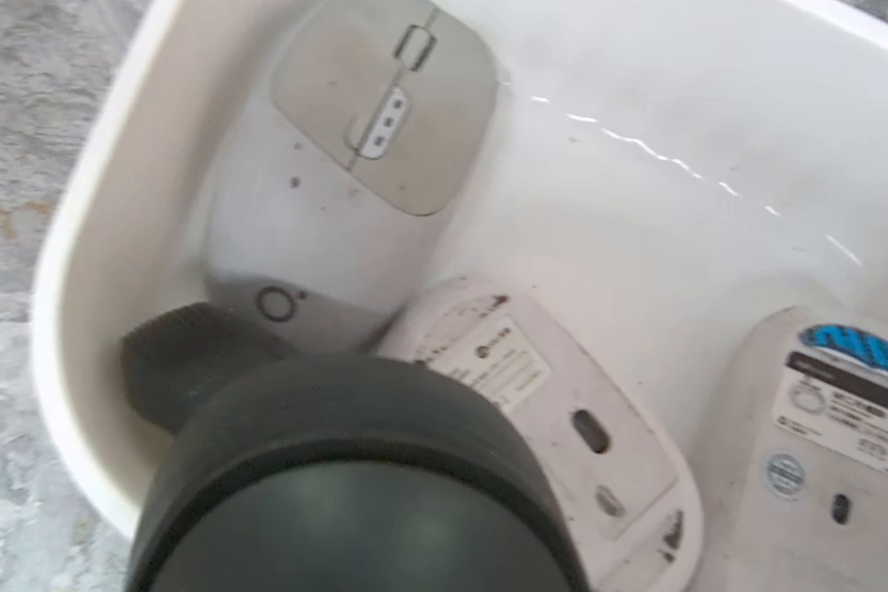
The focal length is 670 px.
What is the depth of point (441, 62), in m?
0.186
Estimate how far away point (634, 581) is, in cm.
16.8
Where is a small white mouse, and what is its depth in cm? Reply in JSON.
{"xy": [359, 130], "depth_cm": 17.5}
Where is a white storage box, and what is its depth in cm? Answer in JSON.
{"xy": [740, 155], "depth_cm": 22.1}
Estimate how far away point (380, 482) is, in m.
0.071
